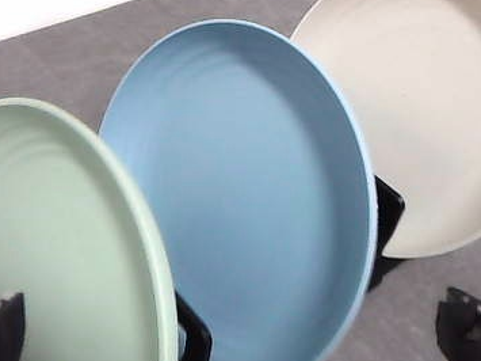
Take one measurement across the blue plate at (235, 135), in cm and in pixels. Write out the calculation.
Actual size ≈ 19.9 cm
Opposite edges: (188, 27), (322, 358)
Size in pixels = √((322 - 188)² + (358 - 27)²) = 357 px
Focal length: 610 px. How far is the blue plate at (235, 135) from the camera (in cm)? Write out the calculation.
Distance from the camera = focal length × actual size / size in pixels = 610 × 19.9 / 357 = 34.0 cm
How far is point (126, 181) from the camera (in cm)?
24.0
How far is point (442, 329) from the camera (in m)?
0.144
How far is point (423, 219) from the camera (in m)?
0.420
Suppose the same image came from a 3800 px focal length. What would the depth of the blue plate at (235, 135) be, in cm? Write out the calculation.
Distance from the camera = focal length × actual size / size in pixels = 3800 × 19.9 / 357 = 211.8 cm
